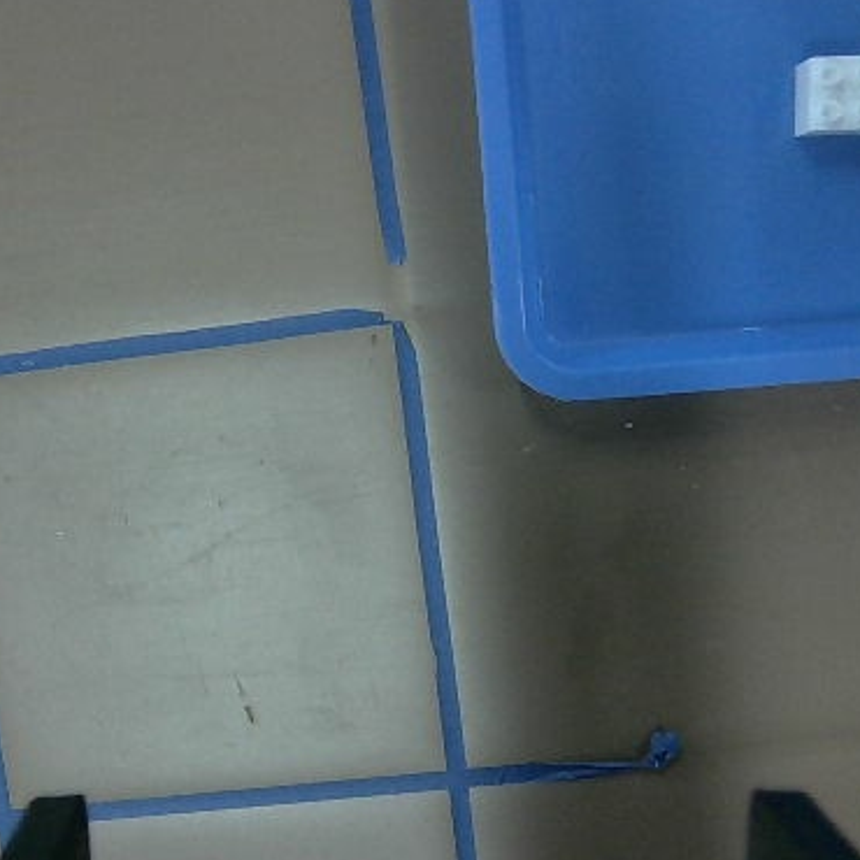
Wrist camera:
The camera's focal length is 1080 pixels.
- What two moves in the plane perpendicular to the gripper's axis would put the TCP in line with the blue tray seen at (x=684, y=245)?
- right by 14.7cm, then up by 9.9cm
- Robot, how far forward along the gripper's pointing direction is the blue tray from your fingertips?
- 36.3cm
